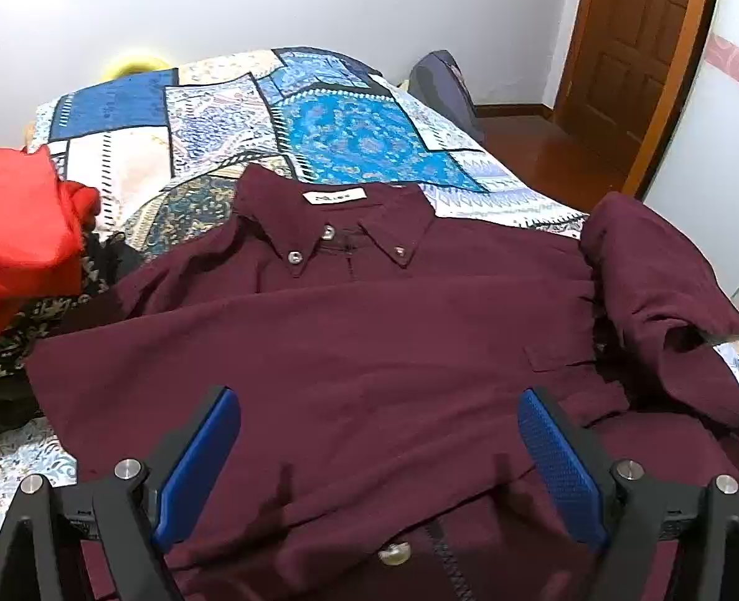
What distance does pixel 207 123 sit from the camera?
51.6cm

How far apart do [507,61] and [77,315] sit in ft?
6.55

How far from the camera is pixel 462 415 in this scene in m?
0.20

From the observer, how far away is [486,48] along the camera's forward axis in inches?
57.28

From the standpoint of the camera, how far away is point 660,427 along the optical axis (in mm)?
182

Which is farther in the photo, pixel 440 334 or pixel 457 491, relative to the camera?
pixel 440 334

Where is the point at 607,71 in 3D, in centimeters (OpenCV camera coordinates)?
(115.9, -111.2, 135.9)

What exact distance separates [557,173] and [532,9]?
34.42 inches

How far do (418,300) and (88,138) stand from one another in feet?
1.71

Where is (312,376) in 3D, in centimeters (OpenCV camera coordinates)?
(-3.4, 4.4, 22.0)

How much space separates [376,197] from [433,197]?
0.279 ft

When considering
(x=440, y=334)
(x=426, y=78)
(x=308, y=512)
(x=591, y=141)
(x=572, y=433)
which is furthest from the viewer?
(x=591, y=141)

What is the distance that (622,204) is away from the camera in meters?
0.28

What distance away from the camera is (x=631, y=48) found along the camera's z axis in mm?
1171

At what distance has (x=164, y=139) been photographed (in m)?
0.47

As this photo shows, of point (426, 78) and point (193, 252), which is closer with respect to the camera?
point (193, 252)

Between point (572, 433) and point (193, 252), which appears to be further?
point (193, 252)

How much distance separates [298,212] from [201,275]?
0.09 meters

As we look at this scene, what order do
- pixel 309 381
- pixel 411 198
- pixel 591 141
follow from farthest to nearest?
pixel 591 141 → pixel 411 198 → pixel 309 381

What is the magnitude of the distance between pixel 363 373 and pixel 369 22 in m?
1.47

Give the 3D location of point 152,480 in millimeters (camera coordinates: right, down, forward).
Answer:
(-47, 39, 66)

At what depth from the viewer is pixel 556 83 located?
5.553ft

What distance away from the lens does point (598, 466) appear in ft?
0.23
